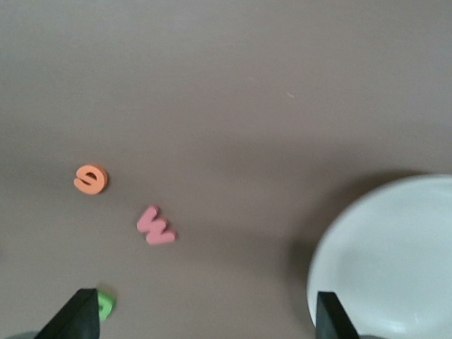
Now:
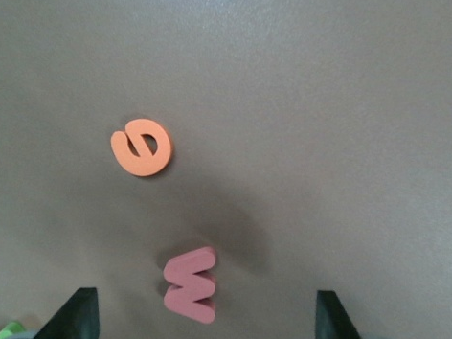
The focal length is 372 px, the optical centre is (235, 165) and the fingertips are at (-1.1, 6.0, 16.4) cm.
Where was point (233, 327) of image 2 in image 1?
[192, 235]
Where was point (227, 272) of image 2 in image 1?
[168, 211]
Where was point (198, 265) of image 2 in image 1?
[151, 216]
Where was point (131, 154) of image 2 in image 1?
[86, 185]
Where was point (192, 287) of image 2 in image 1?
[155, 228]
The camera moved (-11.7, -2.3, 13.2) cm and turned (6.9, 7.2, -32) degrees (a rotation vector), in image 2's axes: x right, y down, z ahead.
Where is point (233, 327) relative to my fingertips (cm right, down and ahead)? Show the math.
Same point in image 1: (192, 235)
Lens distortion: small
Corrected for the turn = (192, 235) rotated by (-6.9, -7.2, 32) degrees = (99, 234)
Shift in x = 99 - 233 = -134 px
Pixels from centre = 99 - 235 = -136 px
Depth = (focal length · move right - pixels from centre · move ahead) / shift = (372 · (-11.7) - (-136) · 13.2) / (-134) = (-4352.4 - (-1795.2)) / (-134) = -2557.2 / (-134) = 19.1 cm
Right of the camera = (x - centre x) · depth / focal length = (233 - 235) · 19.1 / 372 = -0.1 cm
Down from the camera = (y - centre y) · depth / focal length = (327 - 165) · 19.1 / 372 = 8.3 cm
From the fingertips = (right, down, depth) - fingertips = (-0.1, 8.3, 19.1) - (-1.1, 6.0, 16.4) = (1.0, 2.3, 2.7) cm
Between the fingers? no
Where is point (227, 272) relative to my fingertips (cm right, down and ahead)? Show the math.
Same point in image 1: (168, 211)
Lens distortion: small
Corrected for the turn = (168, 211) rotated by (-6.9, -7.2, 32) degrees = (92, 199)
Shift in x = 92 - 227 = -135 px
Pixels from centre = 92 - 235 = -143 px
Depth = (focal length · move right - pixels from centre · move ahead) / shift = (372 · (-11.7) - (-143) · 13.2) / (-135) = (-4352.4 - (-1887.6)) / (-135) = -2464.8 / (-135) = 18.3 cm
Right of the camera = (x - centre x) · depth / focal length = (227 - 235) · 18.3 / 372 = -0.4 cm
Down from the camera = (y - centre y) · depth / focal length = (272 - 165) · 18.3 / 372 = 5.3 cm
From the fingertips = (right, down, depth) - fingertips = (-0.4, 5.3, 18.3) - (-1.1, 6.0, 16.4) = (0.7, -0.7, 1.9) cm
Between the fingers? no
